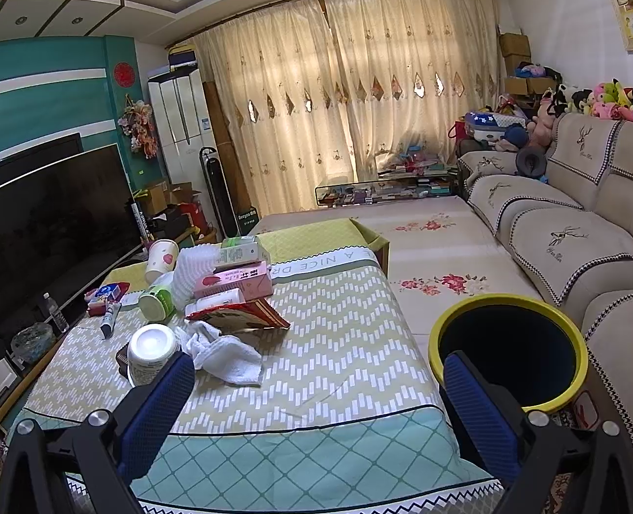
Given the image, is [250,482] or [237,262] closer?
[250,482]

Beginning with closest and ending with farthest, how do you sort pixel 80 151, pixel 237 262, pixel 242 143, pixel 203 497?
pixel 203 497
pixel 237 262
pixel 80 151
pixel 242 143

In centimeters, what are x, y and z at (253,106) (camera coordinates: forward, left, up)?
(273.2, 62.7, 151.7)

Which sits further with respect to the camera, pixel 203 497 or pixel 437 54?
pixel 437 54

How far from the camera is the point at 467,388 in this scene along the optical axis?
0.08m

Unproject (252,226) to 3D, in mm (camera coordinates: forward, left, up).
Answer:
(2915, 622, 303)

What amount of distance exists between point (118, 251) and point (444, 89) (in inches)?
121.93

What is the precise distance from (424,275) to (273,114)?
2.24 metres

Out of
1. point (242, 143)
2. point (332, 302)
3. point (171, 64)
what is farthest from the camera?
point (242, 143)

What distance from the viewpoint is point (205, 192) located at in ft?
8.55

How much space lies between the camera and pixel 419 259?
154.9 centimetres

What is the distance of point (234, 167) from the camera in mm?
2916

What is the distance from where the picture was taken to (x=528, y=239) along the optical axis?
3.589ft

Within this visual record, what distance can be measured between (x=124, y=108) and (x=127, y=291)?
241.4 centimetres

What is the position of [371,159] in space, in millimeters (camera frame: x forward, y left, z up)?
(2897, -551, 986)

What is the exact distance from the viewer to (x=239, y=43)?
7.976 feet

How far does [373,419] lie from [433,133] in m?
2.92

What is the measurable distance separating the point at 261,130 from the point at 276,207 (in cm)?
83.0

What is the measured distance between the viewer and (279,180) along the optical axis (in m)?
3.04

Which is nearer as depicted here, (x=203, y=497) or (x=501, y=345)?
(x=203, y=497)

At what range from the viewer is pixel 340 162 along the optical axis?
2.97 m

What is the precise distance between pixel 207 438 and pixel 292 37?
10.285 feet

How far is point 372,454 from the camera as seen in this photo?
0.683ft
